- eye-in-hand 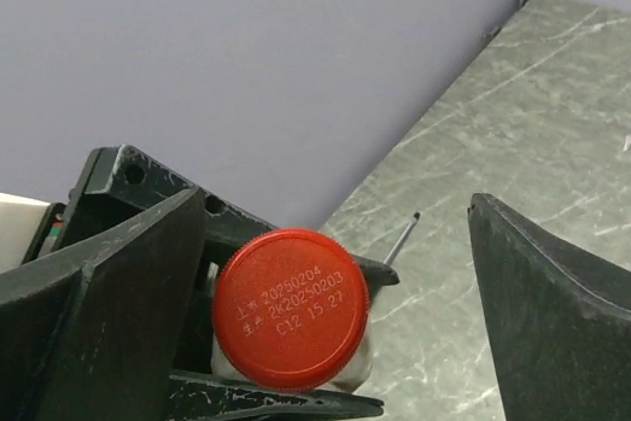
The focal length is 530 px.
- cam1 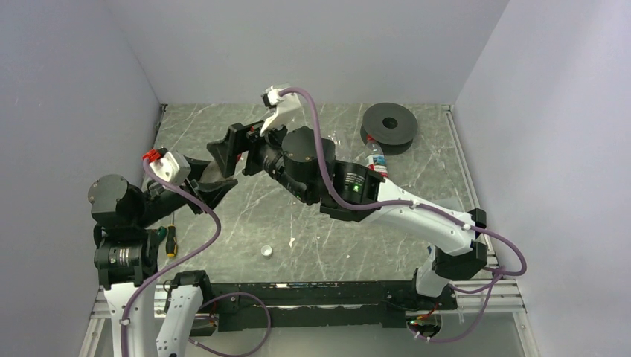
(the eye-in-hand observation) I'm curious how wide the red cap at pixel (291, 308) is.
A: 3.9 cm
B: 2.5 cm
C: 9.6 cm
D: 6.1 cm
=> A
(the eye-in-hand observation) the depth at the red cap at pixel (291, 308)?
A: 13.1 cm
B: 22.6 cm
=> A
